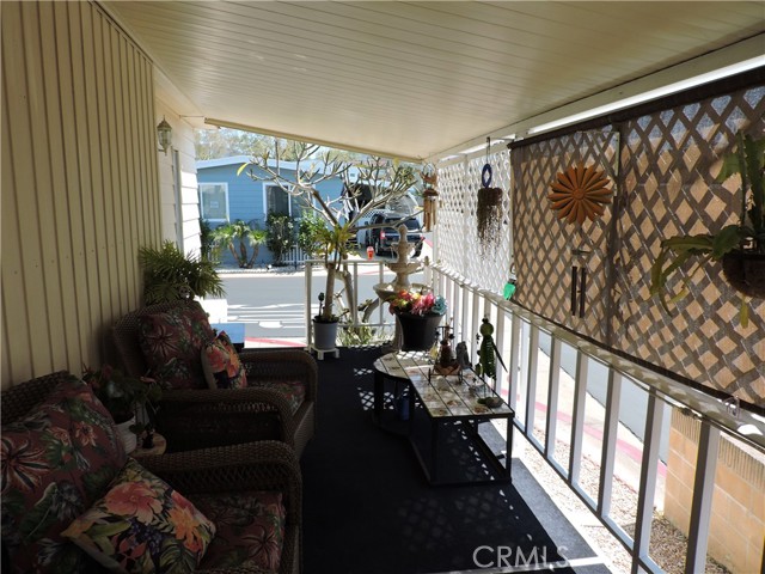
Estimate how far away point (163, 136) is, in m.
4.399
